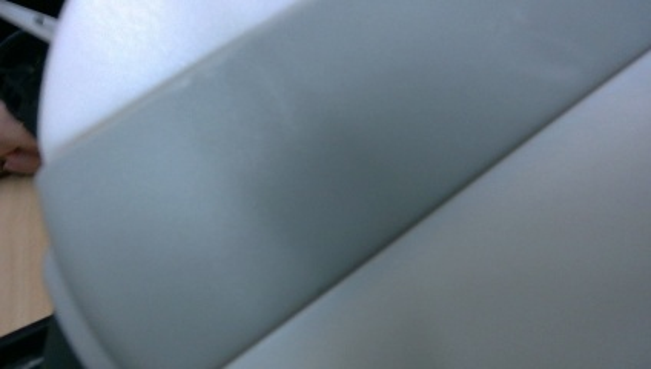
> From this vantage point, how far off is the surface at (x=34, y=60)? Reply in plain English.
The depth of the surface at (x=34, y=60) is 0.271 meters.
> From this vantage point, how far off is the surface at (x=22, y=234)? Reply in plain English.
The distance between the lens and the surface at (x=22, y=234) is 0.281 meters.
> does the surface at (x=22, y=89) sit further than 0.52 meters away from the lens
nope
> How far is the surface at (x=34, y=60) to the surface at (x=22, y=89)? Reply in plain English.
As the crow flies, the surface at (x=34, y=60) to the surface at (x=22, y=89) is 0.026 meters.
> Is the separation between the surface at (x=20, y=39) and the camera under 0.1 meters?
nope
